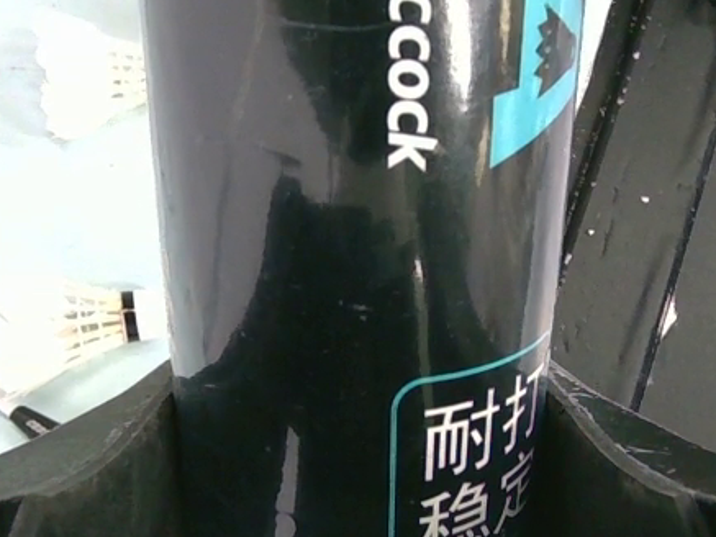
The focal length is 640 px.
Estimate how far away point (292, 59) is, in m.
0.072
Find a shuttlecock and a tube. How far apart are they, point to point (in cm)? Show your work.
Shuttlecock: at (46, 324), depth ≈ 29.8 cm
Tube: at (362, 46), depth ≈ 7.1 cm
Gap in the image plane ≈ 15.9 cm
Depth gap = 29.8 − 7.1 = 22.7 cm
Straight-line distance = √(gap in the image plane² + depth gap²) = √(15.9² + 22.7²) = 27.7 cm
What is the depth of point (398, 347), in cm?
8.1
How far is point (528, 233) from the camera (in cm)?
8.7
